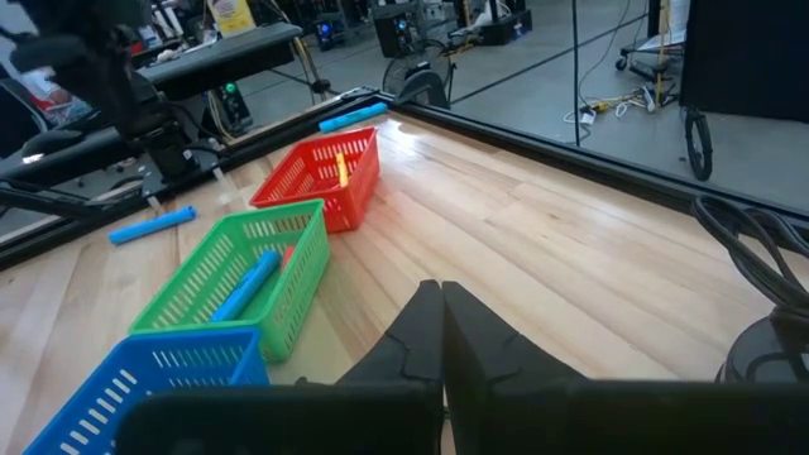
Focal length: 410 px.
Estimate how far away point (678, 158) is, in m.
1.873
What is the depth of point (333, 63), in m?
5.811
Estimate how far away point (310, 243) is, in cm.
35.2
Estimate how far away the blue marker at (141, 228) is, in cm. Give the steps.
True span: about 12.3 cm
Opposite edges: (109, 240), (195, 211)
Span in pixels = sqrt((195 - 109)^2 + (240 - 211)^2) = 91 px
Distance from the camera = focal length * true span / span in pixels = 410 * 12.3 / 91 = 55.4 cm
